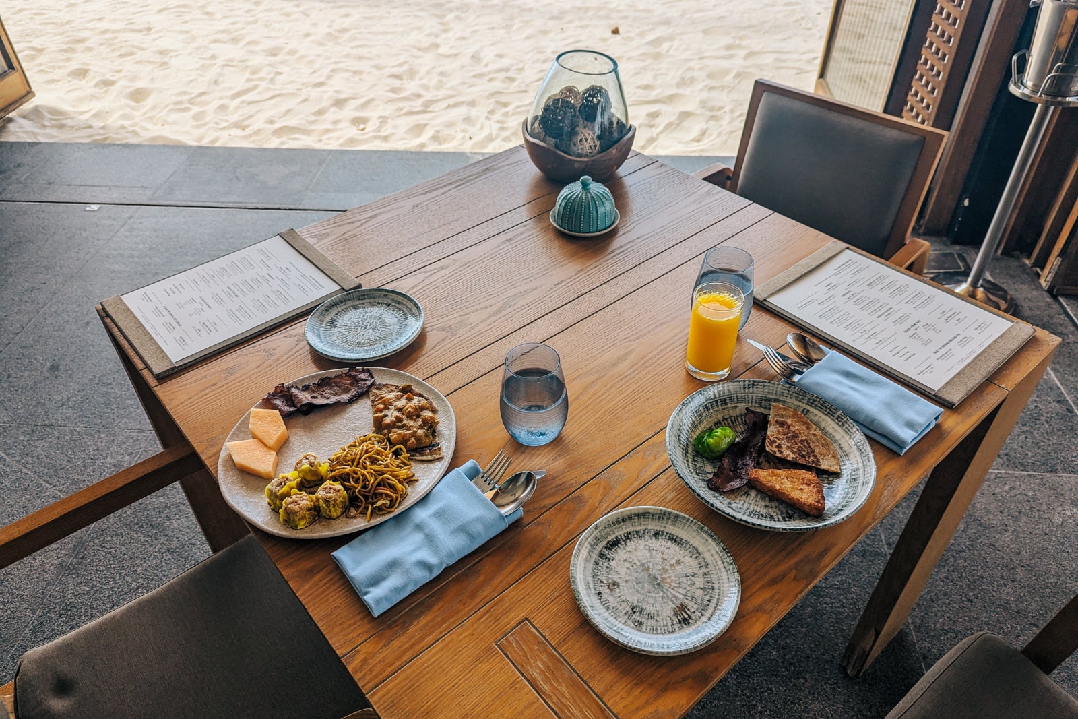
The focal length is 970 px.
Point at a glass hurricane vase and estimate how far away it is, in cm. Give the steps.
Position in the image: (580, 106)
Edge pixels: (573, 178), (593, 50)
Apparent size = √((593 − 573)² + (178 − 50)²) = 130 px
Real size ≈ 21.4 cm
Distance = focal length × real size ÷ apparent size = 970 × 21.4 ÷ 130 = 159.7 cm
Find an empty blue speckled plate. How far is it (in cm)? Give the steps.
Position in the image: (655, 580)
Edge pixels: (574, 550), (736, 612)
Apparent size = √((736 − 574)² + (612 − 550)²) = 173 px
Real size ≈ 18.9 cm
Distance = focal length × real size ÷ apparent size = 970 × 18.9 ÷ 173 = 106.0 cm
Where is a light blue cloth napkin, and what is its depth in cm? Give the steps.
Position in the image: (422, 539)
Edge pixels: (353, 584), (486, 498)
Apparent size = √((486 − 353)² + (584 − 498)²) = 158 px
Real size ≈ 17.9 cm
Distance = focal length × real size ÷ apparent size = 970 × 17.9 ÷ 158 = 109.9 cm
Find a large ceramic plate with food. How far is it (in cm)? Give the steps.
Position in the image: (327, 443)
Edge pixels: (221, 492), (452, 413)
Apparent size = √((452 − 221)² + (492 − 413)²) = 244 px
Real size ≈ 30.1 cm
Distance = focal length × real size ÷ apparent size = 970 × 30.1 ÷ 244 = 119.7 cm
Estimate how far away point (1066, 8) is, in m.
1.938
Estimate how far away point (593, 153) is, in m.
1.631
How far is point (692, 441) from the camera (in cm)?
118.7
